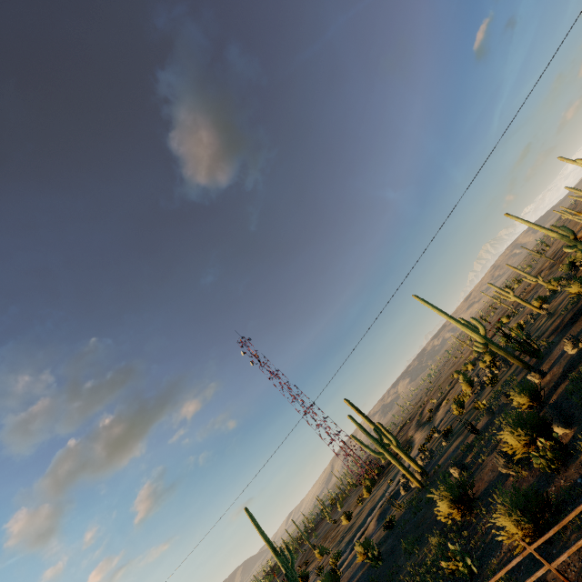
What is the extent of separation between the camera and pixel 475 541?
11797mm

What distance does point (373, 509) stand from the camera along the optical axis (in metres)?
43.3

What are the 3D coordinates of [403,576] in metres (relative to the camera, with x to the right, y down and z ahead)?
(6.04, 15.39, 15.66)

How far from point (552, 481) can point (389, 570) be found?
12.1 m

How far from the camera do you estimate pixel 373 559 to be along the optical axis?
2045 centimetres

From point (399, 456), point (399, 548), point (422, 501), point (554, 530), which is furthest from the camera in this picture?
point (399, 456)

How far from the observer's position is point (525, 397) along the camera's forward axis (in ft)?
53.9

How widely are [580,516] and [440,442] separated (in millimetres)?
29399

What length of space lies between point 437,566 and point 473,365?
62.3 meters

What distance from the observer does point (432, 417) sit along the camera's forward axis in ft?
224

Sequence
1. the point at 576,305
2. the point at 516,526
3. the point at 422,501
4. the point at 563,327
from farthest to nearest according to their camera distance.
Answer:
the point at 576,305
the point at 563,327
the point at 422,501
the point at 516,526

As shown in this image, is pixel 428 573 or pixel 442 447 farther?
pixel 442 447

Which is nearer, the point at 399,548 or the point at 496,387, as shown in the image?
the point at 399,548

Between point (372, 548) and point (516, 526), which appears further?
point (372, 548)

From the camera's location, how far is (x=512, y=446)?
13.5 meters

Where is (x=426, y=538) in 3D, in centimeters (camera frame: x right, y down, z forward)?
(773, 1418, 1666)

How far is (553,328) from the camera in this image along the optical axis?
27000 mm

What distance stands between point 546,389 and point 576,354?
9.09ft

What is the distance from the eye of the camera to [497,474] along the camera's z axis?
14.9 metres

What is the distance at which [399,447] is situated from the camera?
2886 centimetres

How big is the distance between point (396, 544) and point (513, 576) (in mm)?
15082

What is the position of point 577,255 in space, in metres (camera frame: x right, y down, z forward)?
(40.79, -5.11, 41.38)

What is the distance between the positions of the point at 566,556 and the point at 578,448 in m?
5.38
